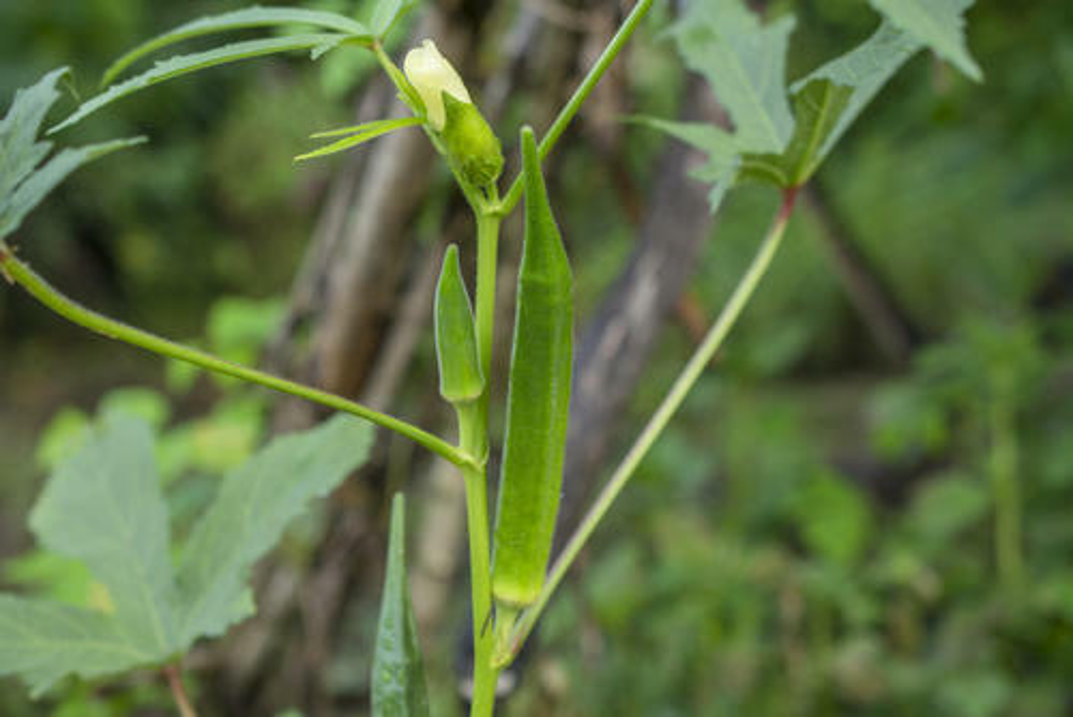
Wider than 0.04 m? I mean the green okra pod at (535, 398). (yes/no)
no
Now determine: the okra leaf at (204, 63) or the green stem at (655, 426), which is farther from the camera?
the green stem
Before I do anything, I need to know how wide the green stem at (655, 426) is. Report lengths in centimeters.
0.4 cm
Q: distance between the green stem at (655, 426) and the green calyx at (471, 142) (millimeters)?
127 mm
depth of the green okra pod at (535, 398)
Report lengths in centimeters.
46.2 cm
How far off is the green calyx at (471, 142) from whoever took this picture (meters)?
0.420 m
